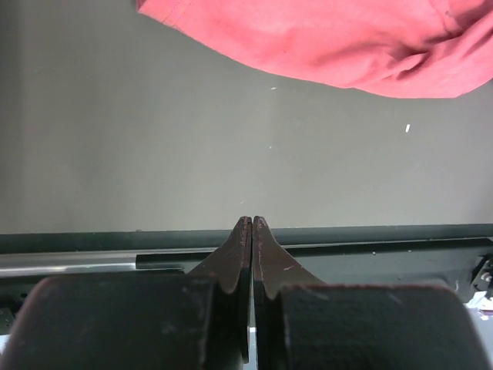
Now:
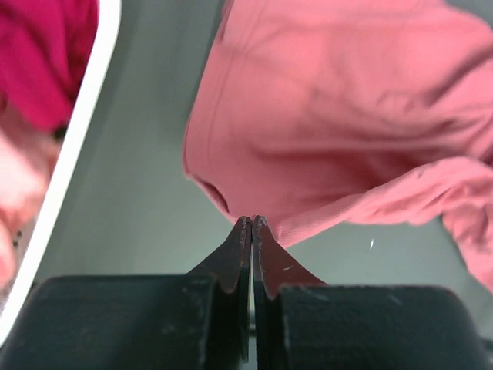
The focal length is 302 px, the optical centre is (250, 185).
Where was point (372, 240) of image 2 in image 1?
[407, 123]
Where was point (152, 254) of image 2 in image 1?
[140, 181]
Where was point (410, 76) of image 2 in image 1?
out of view
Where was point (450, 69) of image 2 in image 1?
out of view
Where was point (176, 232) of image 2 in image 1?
[162, 149]
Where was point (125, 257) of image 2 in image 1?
[109, 190]
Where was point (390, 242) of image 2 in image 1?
[430, 123]
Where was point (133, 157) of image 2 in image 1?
[78, 54]
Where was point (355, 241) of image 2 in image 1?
[386, 128]
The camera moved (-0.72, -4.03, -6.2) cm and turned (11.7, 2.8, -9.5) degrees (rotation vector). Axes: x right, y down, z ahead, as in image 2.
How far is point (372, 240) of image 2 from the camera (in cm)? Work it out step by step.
Match in image 1: (407, 123)
Lens distortion: small
Without the rotation = (407, 123) rotated by (-11.7, -2.8, 9.5) degrees = (390, 210)
Shift in y = 210 - 240 = -30 px
Pixels from centre = 210 - 185 = 25 px
Depth = (focal length · move down - pixels from centre · move ahead) / shift = (302 · (-4.03) - 25 · (-6.2)) / (-30) = (-1217.06 - (-155)) / (-30) = -1062.06 / (-30) = 35.4 cm
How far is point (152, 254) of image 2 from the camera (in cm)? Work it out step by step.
Match in image 1: (140, 181)
Lens distortion: small
Without the rotation = (140, 181) rotated by (-11.7, -2.8, 9.5) degrees = (119, 223)
Shift in x = 119 - 152 = -33 px
Pixels from centre = 119 - 250 = -131 px
Depth = (focal length · move right - pixels from centre · move ahead) / shift = (302 · (-0.72) - (-131) · (-6.2)) / (-33) = (-217.44 - 812.2) / (-33) = -1029.64 / (-33) = 31.2 cm
